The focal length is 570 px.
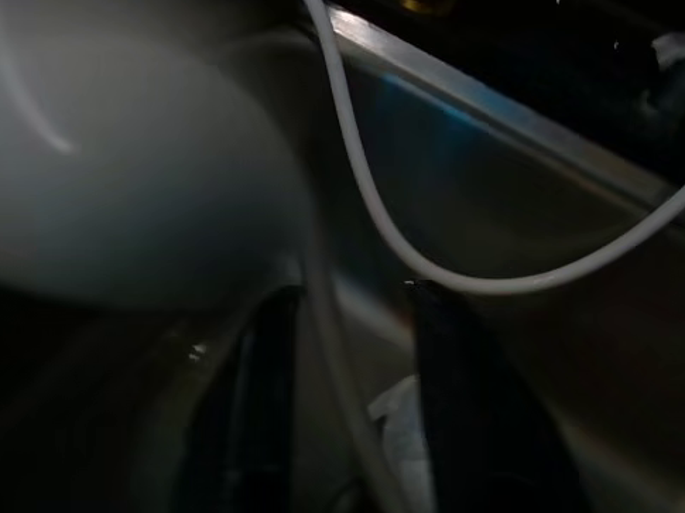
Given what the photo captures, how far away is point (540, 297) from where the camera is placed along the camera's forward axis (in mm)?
407

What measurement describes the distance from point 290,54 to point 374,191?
0.344ft

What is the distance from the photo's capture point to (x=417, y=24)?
1.296 feet

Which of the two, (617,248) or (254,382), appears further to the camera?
(617,248)

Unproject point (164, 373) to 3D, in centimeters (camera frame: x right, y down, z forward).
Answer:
(-11.8, 7.7, 37.3)

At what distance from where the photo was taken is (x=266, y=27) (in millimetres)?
347

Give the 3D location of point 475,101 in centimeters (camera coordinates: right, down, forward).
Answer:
(8.7, -10.3, 37.4)

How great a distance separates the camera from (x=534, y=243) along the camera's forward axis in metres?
0.394

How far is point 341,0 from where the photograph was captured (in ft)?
1.270

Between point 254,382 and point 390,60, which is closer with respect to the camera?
point 254,382

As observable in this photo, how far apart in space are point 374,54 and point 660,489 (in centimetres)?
37.0

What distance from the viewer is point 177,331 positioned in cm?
38.0

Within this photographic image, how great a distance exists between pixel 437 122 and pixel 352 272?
13.1cm

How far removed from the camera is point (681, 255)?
1.188 ft

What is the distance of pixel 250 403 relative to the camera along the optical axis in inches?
2.98

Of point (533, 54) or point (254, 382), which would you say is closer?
point (254, 382)

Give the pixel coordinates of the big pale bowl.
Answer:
(69,167)

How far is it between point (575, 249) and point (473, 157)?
3.55 inches
